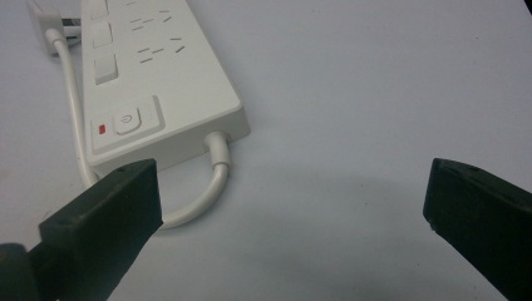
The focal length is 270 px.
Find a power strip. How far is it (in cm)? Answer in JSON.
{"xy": [161, 99], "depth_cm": 15.7}
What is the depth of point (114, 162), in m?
0.141
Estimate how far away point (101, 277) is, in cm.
6.3
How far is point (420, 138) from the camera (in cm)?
15.7
